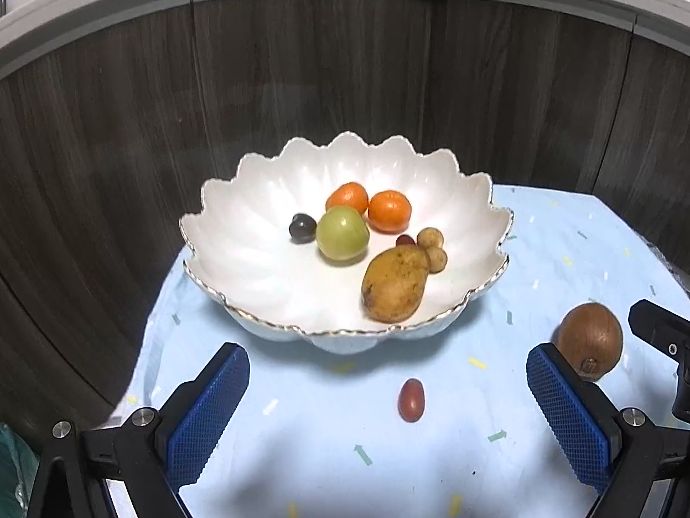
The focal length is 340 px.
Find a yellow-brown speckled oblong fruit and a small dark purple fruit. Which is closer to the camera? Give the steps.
Yellow-brown speckled oblong fruit: at (393, 283), depth ≈ 24.5 cm
Small dark purple fruit: at (302, 226), depth ≈ 31.8 cm
Comparison: 24.5 < 31.8
Answer: yellow-brown speckled oblong fruit
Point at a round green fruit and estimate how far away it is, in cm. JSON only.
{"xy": [342, 235], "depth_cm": 28.7}
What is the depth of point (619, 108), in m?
0.38
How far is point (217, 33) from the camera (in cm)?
33.7
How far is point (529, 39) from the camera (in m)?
0.43
